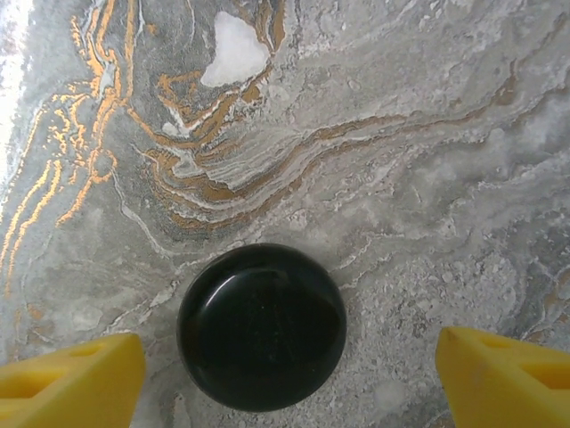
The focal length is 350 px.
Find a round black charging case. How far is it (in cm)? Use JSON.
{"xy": [260, 325], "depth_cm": 9.6}
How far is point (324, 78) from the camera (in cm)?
10.7
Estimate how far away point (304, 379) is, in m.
0.10
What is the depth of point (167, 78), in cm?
10.0
